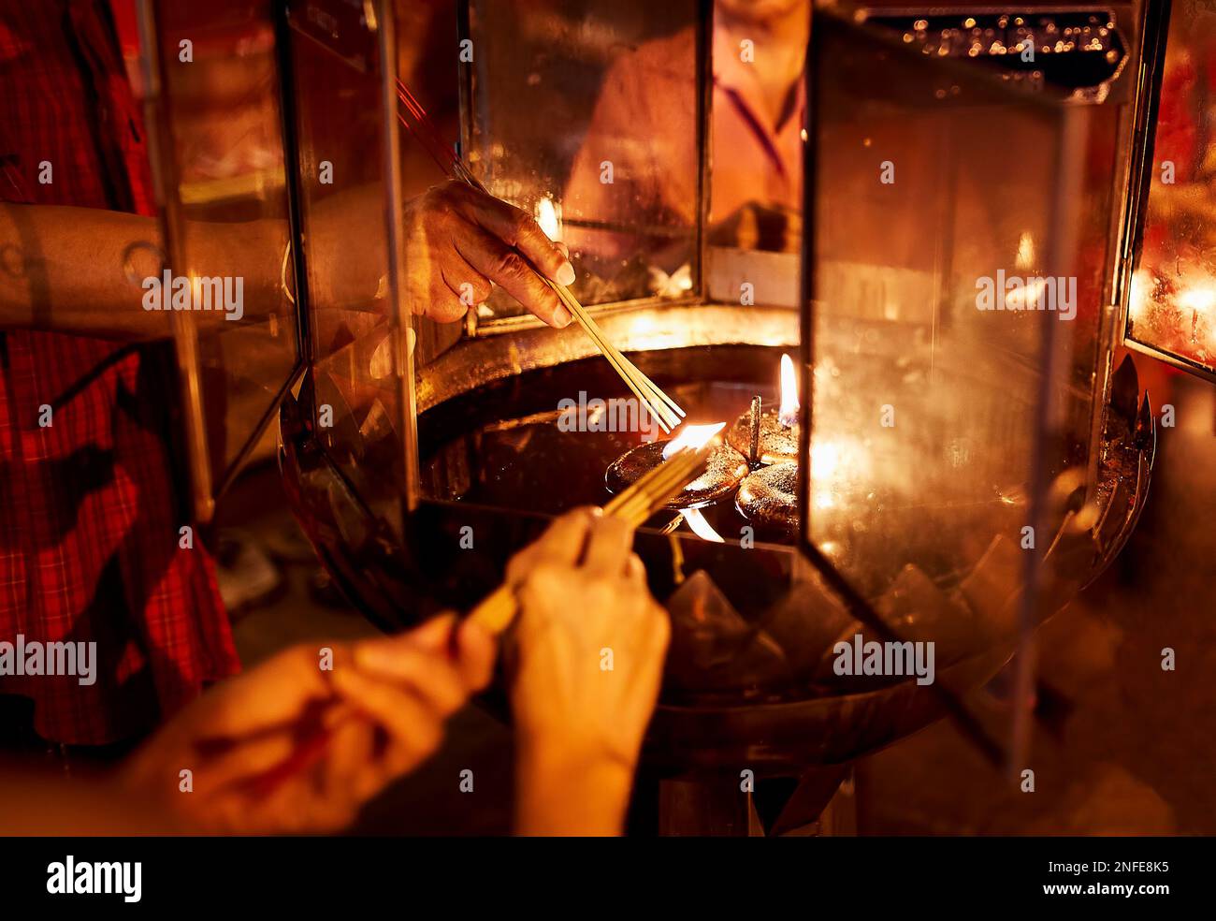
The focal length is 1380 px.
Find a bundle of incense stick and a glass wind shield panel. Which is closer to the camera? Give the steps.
Bundle of incense stick: pixel (562, 292), depth ≈ 93.4 cm
Glass wind shield panel: pixel (935, 313), depth ≈ 65.5 cm
Depths: 65.5 < 93.4
Closer to the camera: glass wind shield panel
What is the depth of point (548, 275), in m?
0.939
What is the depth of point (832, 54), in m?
0.591
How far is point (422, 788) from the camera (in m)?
1.316
